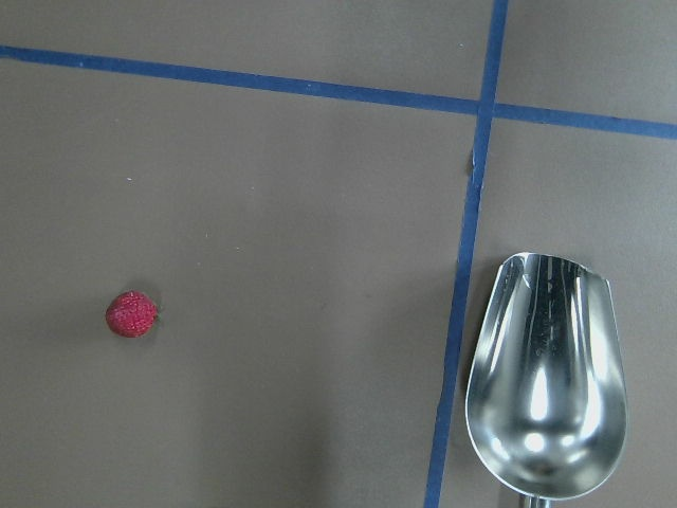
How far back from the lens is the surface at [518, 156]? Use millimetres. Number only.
332
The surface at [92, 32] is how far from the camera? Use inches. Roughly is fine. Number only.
14
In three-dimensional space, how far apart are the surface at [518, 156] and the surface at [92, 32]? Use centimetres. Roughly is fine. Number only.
31
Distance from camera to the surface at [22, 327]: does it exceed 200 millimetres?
Yes
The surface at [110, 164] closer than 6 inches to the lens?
No
